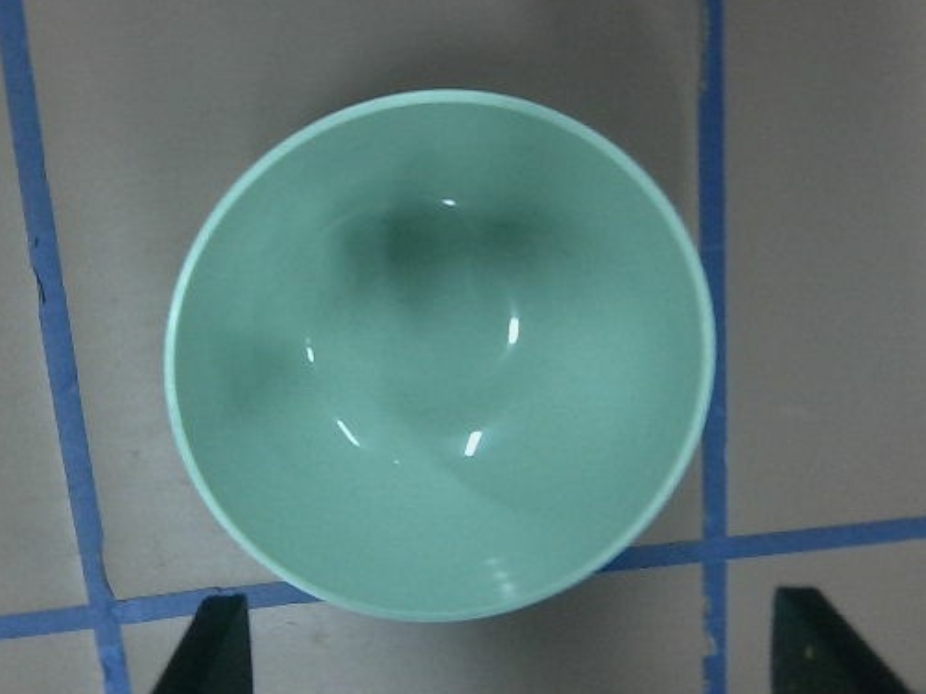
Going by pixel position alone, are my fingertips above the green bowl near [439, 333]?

No.

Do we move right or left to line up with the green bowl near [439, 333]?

Left.

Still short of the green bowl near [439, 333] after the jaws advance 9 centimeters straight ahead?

Yes.

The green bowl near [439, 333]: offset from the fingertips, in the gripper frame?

1.3 centimeters to the left; 3.0 centimeters up; 15.1 centimeters forward.

